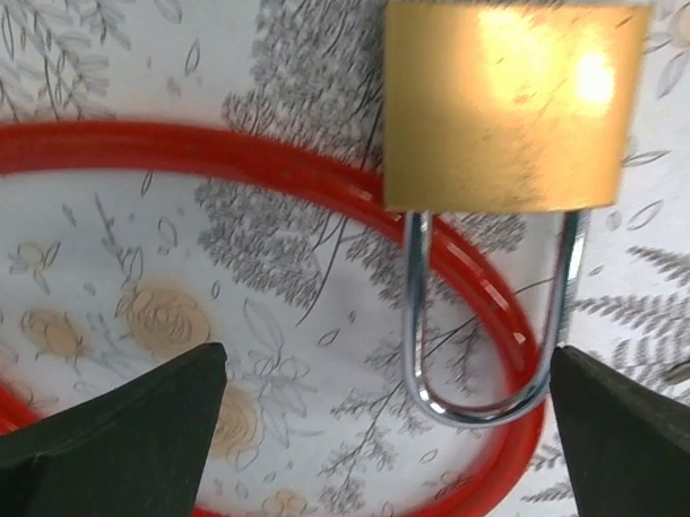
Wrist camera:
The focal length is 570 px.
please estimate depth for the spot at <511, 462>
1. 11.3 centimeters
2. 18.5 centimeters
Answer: 2
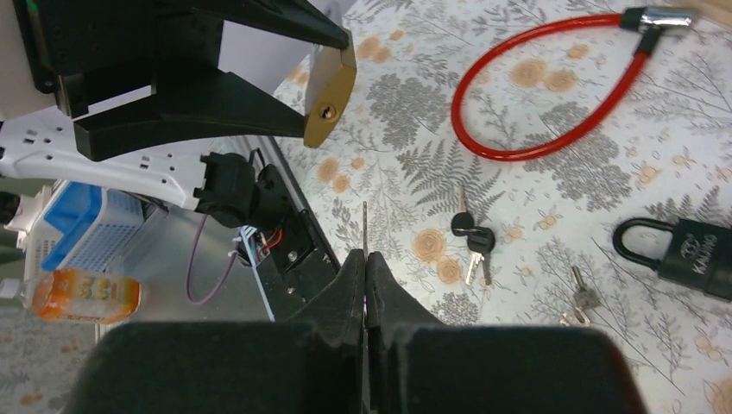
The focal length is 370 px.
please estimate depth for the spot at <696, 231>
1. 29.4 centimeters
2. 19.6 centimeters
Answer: 1
